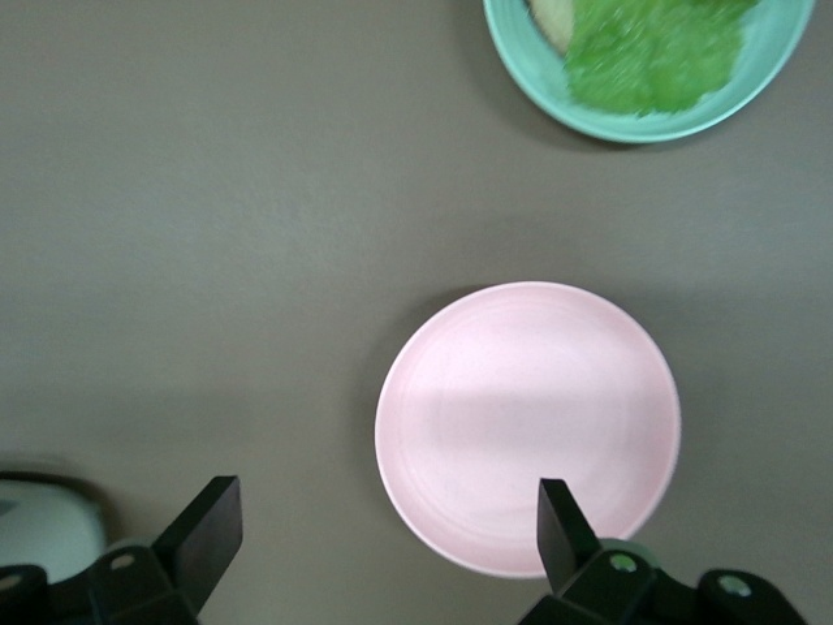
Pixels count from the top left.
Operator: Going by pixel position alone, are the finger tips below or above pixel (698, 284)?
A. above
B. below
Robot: B
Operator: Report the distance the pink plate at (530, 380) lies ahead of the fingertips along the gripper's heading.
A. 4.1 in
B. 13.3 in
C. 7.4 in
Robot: C
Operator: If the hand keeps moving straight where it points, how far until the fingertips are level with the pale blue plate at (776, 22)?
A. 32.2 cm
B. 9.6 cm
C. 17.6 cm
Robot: C
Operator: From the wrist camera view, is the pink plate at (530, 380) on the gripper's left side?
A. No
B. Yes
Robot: A
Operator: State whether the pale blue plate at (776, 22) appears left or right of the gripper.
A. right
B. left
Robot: A
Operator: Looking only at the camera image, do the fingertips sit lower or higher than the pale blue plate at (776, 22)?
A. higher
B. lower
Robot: B
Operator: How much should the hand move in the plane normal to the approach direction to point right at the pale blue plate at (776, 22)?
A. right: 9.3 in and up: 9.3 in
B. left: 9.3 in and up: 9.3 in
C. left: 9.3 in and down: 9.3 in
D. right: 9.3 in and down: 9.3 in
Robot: A
